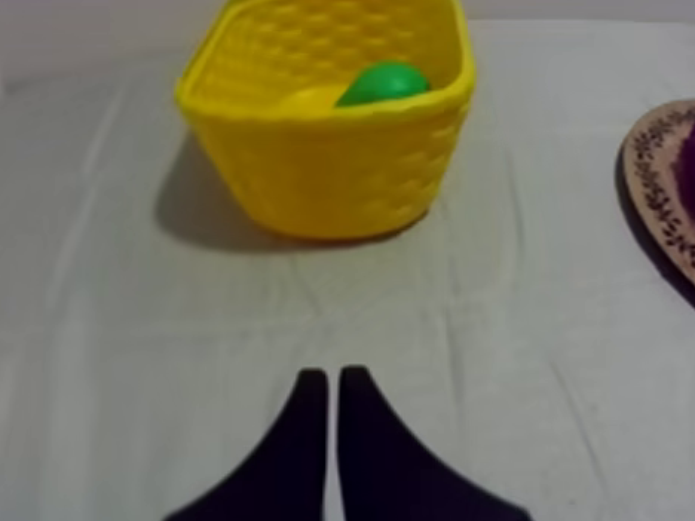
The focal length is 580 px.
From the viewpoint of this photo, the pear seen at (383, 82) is 40.7 cm away.
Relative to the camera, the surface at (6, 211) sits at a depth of 47.6 cm.
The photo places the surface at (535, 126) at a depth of 49.8 cm.
